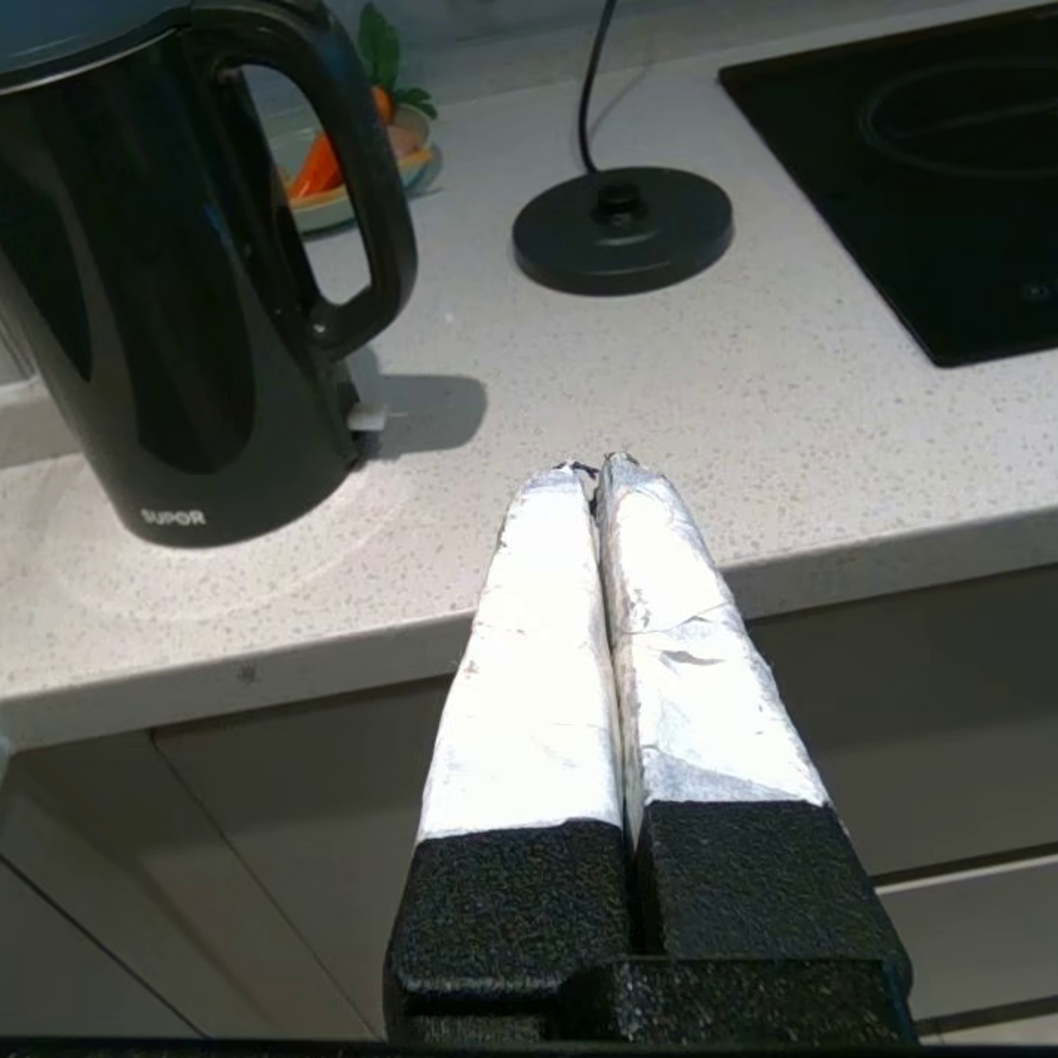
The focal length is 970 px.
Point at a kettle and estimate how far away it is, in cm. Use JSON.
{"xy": [70, 101], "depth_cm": 31.9}
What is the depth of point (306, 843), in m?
0.552
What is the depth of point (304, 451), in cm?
45.1
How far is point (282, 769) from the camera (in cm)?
49.4
